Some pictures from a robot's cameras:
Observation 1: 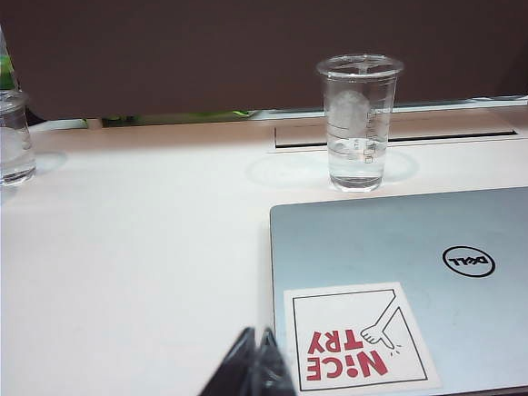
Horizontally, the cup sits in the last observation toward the right.
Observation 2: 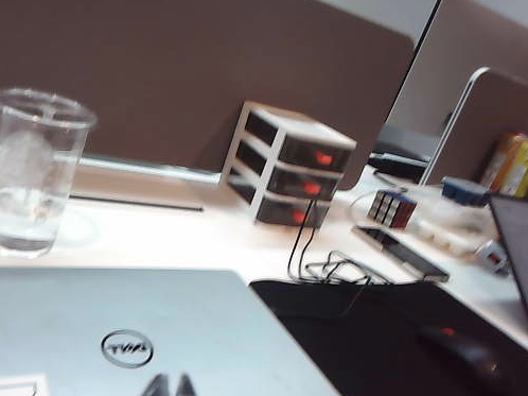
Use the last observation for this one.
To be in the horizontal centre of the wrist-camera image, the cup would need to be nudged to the right.
